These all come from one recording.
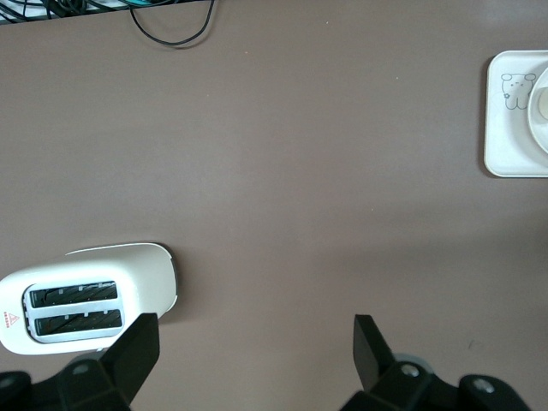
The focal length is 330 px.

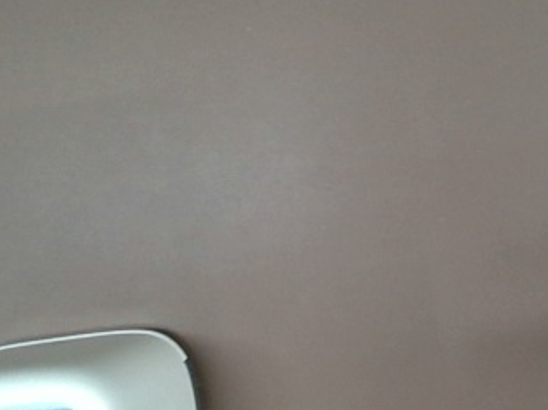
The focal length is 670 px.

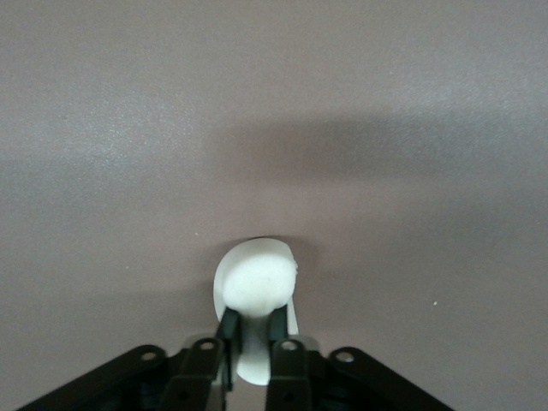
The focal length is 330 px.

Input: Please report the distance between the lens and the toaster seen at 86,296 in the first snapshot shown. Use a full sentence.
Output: The depth of the toaster seen at 86,296 in the first snapshot shown is 50.3 cm.
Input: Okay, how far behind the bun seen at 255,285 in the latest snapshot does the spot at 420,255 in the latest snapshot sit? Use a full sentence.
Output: Along the optical axis, the spot at 420,255 in the latest snapshot is offset behind the bun seen at 255,285 in the latest snapshot by 2.4 cm.
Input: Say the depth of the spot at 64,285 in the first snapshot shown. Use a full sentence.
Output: The spot at 64,285 in the first snapshot shown has a depth from the camera of 47.3 cm.
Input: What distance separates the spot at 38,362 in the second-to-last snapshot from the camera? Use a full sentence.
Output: The spot at 38,362 in the second-to-last snapshot is at a depth of 55.9 cm.
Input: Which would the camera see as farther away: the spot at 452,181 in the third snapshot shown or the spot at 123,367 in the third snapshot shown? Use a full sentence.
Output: Looking at the spot at 452,181 in the third snapshot shown and the spot at 123,367 in the third snapshot shown, the one further back is the spot at 452,181 in the third snapshot shown.
